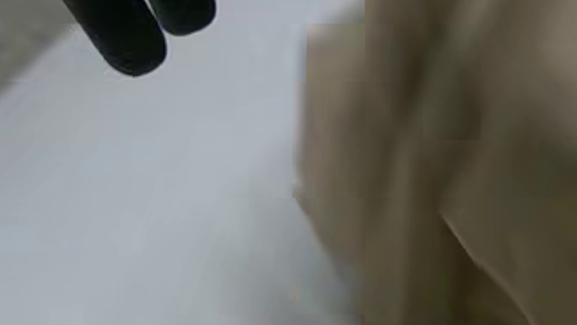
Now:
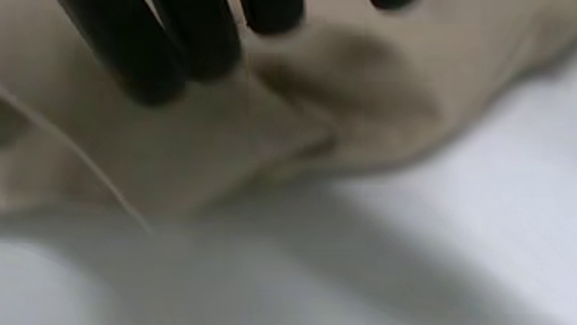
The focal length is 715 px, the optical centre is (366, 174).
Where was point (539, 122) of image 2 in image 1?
out of view
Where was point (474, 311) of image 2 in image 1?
out of view
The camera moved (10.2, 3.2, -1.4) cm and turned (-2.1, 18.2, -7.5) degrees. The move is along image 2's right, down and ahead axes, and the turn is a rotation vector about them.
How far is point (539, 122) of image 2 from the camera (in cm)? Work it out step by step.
In image 1: out of view, so can't triangulate
Depth by eye ~ 32.4 cm
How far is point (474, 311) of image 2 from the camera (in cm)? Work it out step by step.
In image 1: out of view, so can't triangulate
Depth by eye ~ 27.9 cm
